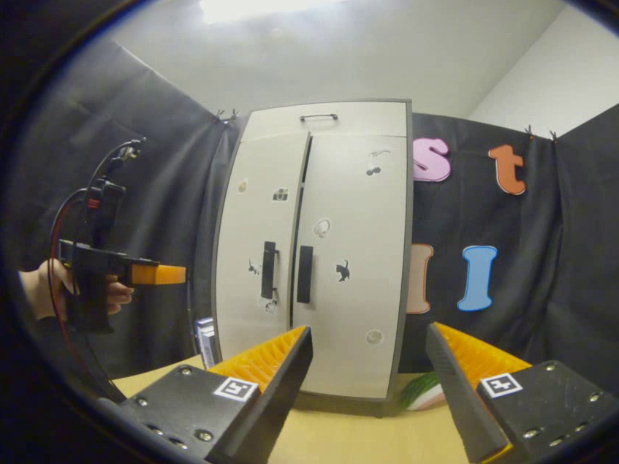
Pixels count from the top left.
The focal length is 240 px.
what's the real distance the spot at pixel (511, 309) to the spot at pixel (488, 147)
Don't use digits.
Eighty-six centimetres
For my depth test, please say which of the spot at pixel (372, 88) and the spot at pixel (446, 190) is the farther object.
The spot at pixel (372, 88)
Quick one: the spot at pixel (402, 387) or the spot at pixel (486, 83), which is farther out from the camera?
The spot at pixel (486, 83)
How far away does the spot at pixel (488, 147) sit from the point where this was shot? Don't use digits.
Seventy-eight centimetres
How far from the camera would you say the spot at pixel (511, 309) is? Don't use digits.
Sixty-seven centimetres
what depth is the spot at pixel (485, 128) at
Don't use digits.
Seventy-nine centimetres
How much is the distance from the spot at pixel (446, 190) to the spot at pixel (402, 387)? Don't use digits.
Ninety-four centimetres
